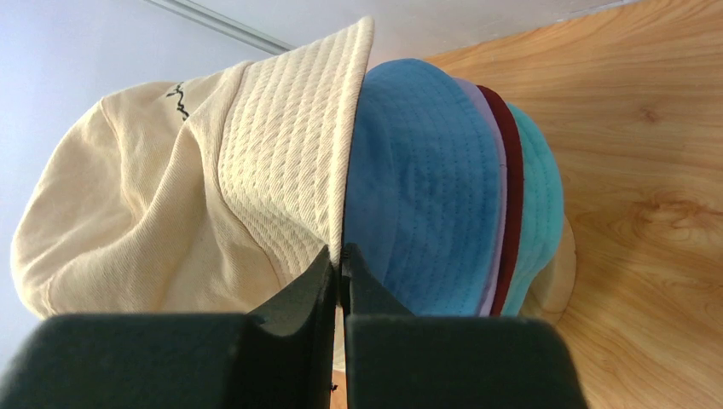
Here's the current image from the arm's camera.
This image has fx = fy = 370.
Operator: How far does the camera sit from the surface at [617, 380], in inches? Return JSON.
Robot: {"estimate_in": 8.7}
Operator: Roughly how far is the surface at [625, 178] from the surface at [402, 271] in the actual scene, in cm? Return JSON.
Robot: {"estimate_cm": 18.9}
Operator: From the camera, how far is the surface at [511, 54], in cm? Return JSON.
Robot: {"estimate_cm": 39.1}
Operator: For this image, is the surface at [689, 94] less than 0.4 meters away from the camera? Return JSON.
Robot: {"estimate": true}
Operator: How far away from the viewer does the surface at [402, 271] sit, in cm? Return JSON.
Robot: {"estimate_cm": 16.8}
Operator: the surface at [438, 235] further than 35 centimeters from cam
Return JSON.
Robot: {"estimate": false}
